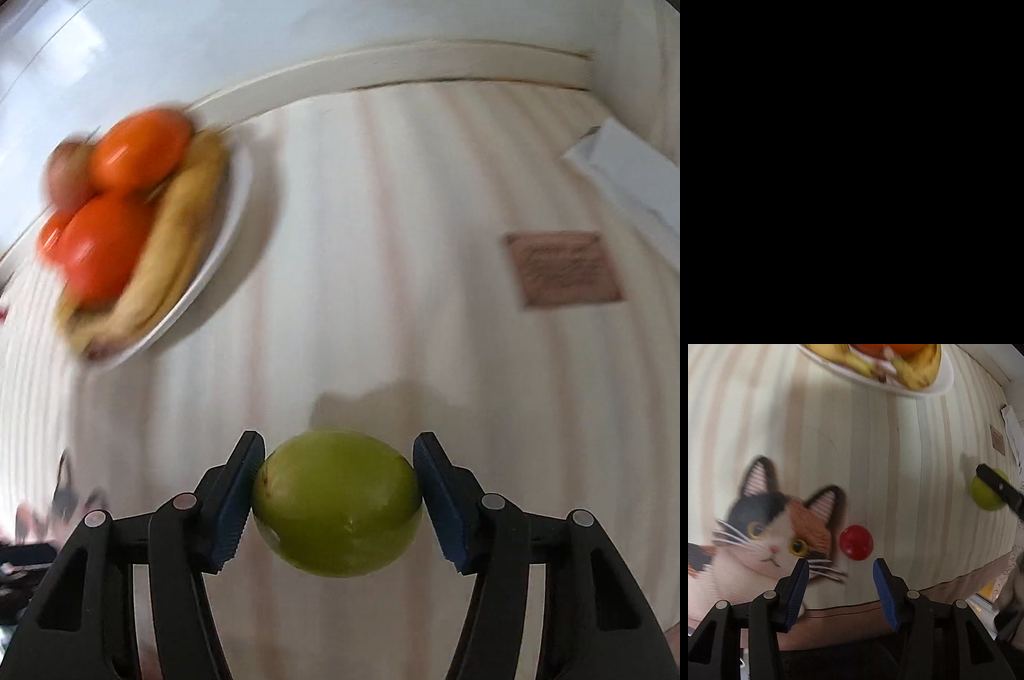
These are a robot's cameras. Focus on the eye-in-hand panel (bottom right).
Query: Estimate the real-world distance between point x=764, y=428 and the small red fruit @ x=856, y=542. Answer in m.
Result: 0.129 metres.
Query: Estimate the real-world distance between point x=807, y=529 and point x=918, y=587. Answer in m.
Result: 0.168 metres.
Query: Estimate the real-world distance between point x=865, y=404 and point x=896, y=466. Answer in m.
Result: 0.070 metres.
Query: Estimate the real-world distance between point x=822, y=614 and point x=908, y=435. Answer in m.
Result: 0.217 metres.
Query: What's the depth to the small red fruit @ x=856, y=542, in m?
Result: 0.147 metres.
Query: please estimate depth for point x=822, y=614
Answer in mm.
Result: 165 millimetres.
